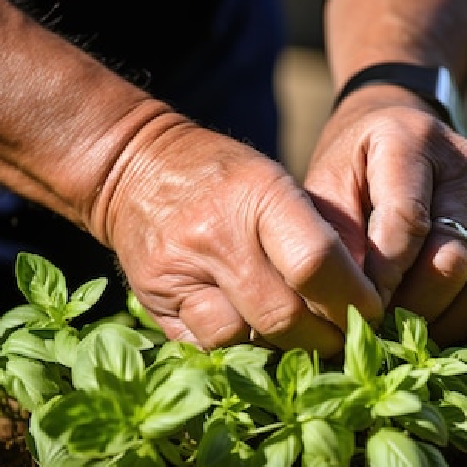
Question: depth from camera for point (x=79, y=173)
Use millimeters.
Answer: 922 millimetres.

Question: If I'm looking through this camera, how far away is the watch? Use millimeters.
Answer: 1061 millimetres.

Question: how far away is point (x=104, y=383) from the camera in this shot
Use millimeters.
Answer: 810 millimetres.

Question: Tell me how far into the scene point (x=253, y=264) sits, measured from the camera. Use millimeters.
Answer: 872 millimetres.

